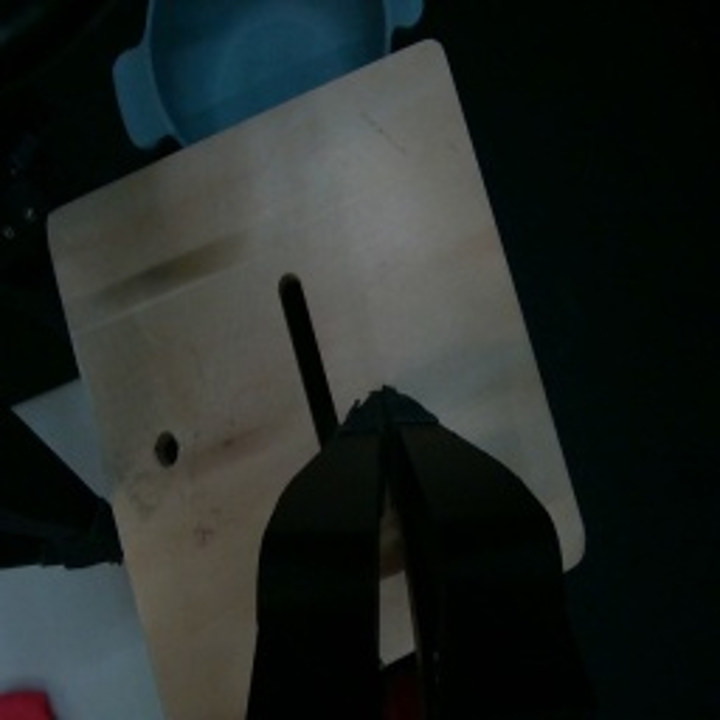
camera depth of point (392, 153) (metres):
0.176
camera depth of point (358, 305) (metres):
0.170
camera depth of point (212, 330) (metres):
0.167
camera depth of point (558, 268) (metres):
0.290
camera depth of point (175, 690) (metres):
0.157
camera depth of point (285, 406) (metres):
0.165
